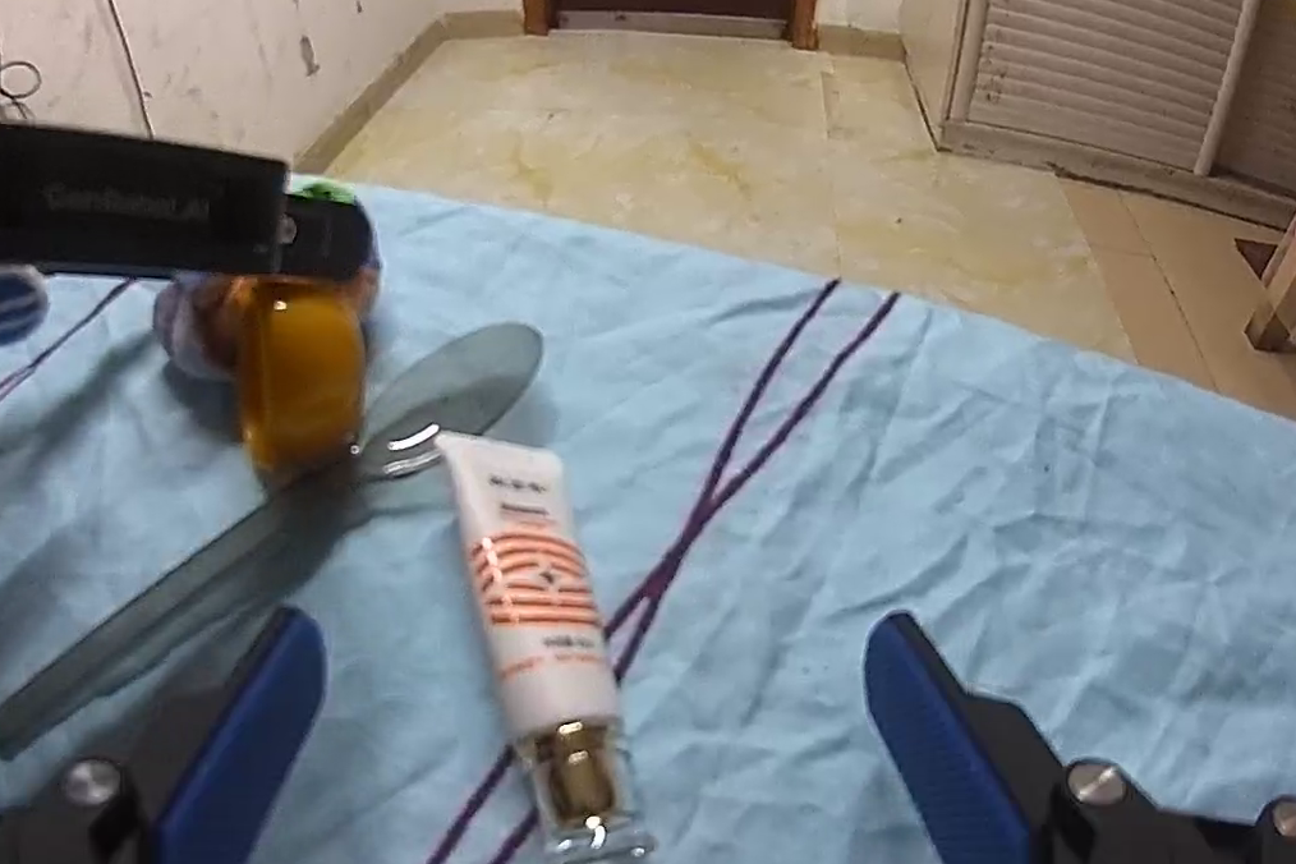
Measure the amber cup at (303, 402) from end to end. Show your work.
True size ≈ 4.1 cm
Opposite edges: (294, 283), (309, 469)
Size in the image = √((309 - 294)² + (469 - 283)²) = 187 px
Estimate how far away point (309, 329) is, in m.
0.158
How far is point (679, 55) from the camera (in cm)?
211.2
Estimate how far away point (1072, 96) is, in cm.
150.5
